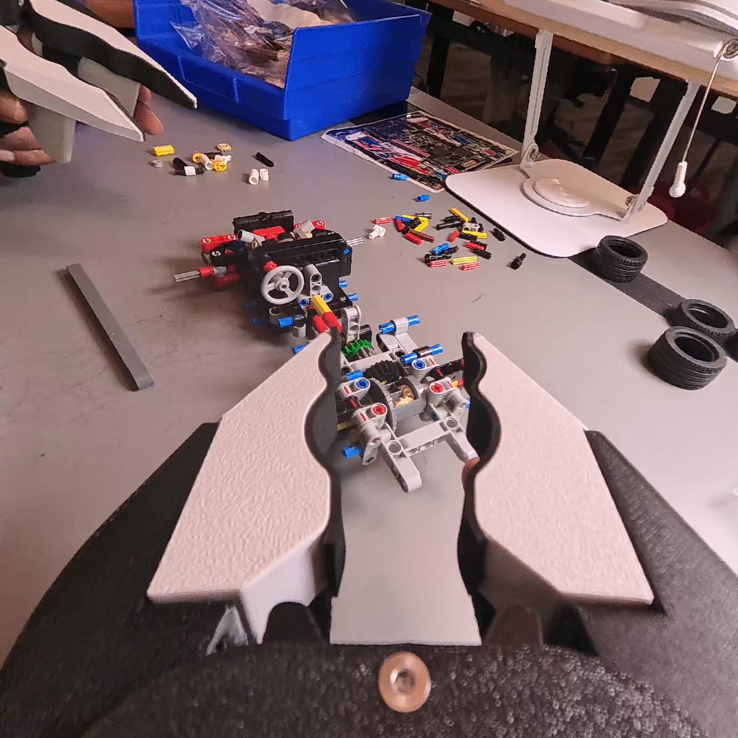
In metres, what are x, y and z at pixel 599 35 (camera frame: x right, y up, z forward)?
(0.186, 0.264, 0.336)

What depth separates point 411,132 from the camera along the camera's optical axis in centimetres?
55.9

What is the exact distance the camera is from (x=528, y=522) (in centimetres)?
7.0

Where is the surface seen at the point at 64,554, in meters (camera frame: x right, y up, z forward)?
(-0.118, -0.074, 0.183)

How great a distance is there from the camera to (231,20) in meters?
0.527

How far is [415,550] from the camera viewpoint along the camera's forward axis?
0.634ft

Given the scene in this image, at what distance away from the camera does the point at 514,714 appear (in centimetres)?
4.5

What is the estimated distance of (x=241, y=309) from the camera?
0.967 feet

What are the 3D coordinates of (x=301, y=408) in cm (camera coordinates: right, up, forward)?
(-1.4, -0.9, 9.9)

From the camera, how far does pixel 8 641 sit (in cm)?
16.3

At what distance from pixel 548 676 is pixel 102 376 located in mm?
257

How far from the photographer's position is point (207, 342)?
0.888 ft

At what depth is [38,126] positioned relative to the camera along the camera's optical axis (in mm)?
287

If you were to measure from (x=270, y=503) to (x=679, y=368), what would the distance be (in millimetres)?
303
